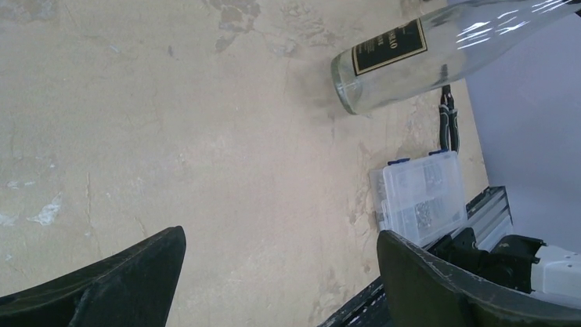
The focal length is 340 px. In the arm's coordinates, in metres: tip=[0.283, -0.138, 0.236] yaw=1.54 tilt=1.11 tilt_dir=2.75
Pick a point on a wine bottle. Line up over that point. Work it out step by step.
Wine bottle: at (386, 70)
Where the gripper would land: (152, 231)
Error right in the image ≈ 0.207 m
Error up in the image ≈ 0.178 m
Image right, in the arm's axes = (cos(yaw), sin(yaw)) = (cos(1.54), sin(1.54)) = (0.031, 1.000)
Image up, in the arm's axes = (-sin(yaw), cos(yaw)) = (-1.000, 0.031)
Move = error right · image right + error up · image up = 0.207 · (0.031, 1.000) + 0.178 · (-1.000, 0.031) = (-0.172, 0.213) m
New position = tip + move = (0.283, -0.138) + (-0.172, 0.213) = (0.111, 0.075) m
Distance to move = √((-0.172)² + 0.213²) = 0.274 m
Lined up before the move (within 0.02 m)? 0.274 ≥ 0.02, so no
